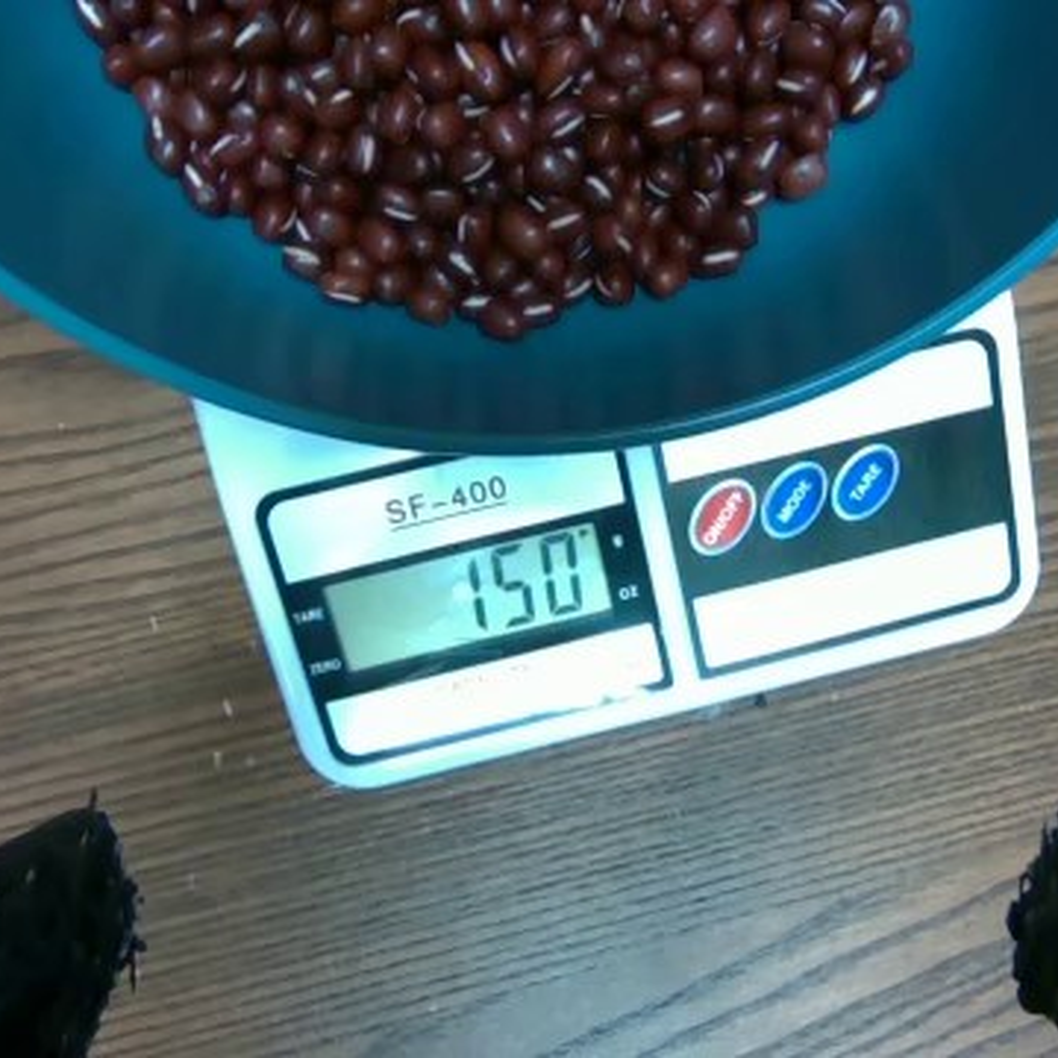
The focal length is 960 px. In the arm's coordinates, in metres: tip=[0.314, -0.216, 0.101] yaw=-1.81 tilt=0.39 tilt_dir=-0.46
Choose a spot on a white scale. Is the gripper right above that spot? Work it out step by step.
White scale: pixel (518, 603)
Going straight down, the gripper lands at: (550, 666)
Offset right in the picture ≈ -0.006 m
Offset up in the picture ≈ 0.012 m
Picture right, in the arm's axes = (cos(yaw), sin(yaw)) = (cos(-1.81), sin(-1.81)) = (-0.237, -0.972)
Picture up, in the arm's axes = (-sin(yaw), cos(yaw)) = (0.972, -0.237)
Move = offset right * picture right + offset up * picture up = -0.006 * (-0.237, -0.972) + 0.012 * (0.972, -0.237) = (0.013, 0.003) m
Goal = tip + move = (0.314, -0.216) + (0.013, 0.003) = (0.327, -0.213) m
Distance to move = sqrt(0.013^2 + 0.003^2) = 0.013 m
Lined up (within 0.02 m)? 0.013 < 0.02, so yes
